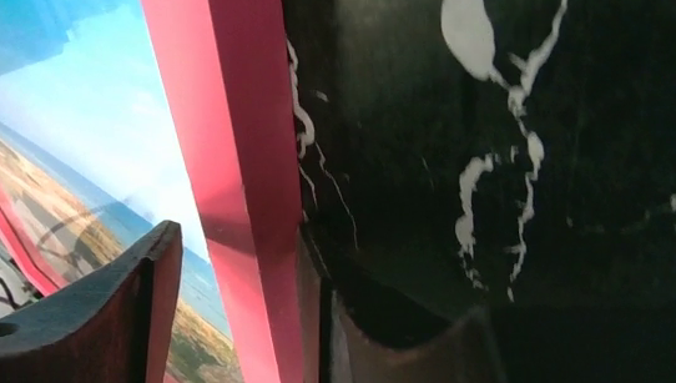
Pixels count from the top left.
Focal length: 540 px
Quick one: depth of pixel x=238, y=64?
around 0.108 m
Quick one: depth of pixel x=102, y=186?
around 0.225 m
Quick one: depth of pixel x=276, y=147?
around 0.127 m
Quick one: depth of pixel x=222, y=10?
around 0.100 m
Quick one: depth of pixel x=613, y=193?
around 0.091 m
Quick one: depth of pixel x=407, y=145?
around 0.111 m
